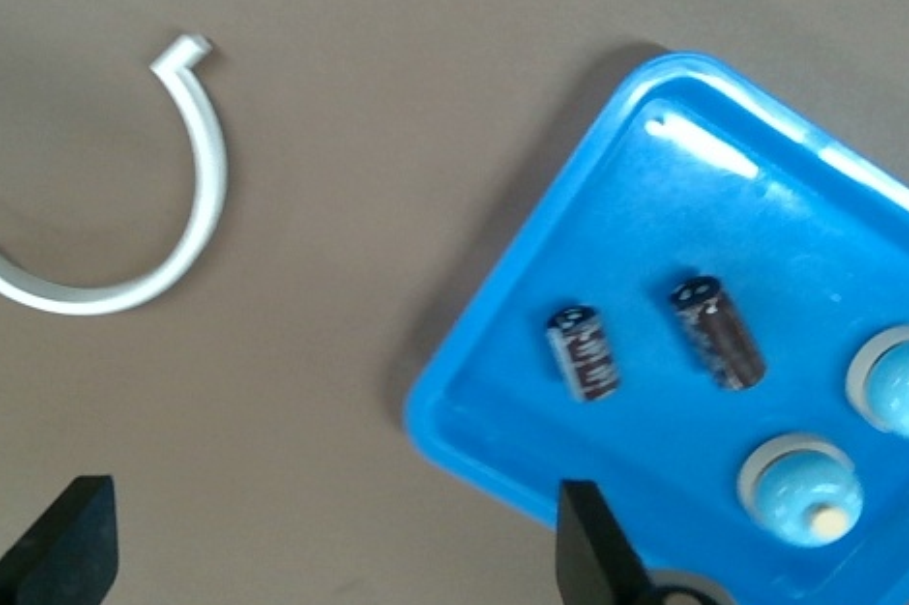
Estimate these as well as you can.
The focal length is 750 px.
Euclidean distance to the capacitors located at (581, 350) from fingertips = 271 mm
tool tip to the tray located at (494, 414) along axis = 282 mm
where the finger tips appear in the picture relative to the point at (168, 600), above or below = above
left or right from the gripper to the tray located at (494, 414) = right
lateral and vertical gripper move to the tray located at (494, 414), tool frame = right by 76 mm, down by 70 mm
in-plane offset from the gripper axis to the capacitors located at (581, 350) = right by 118 mm, down by 22 mm
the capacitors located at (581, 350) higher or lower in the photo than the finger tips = higher
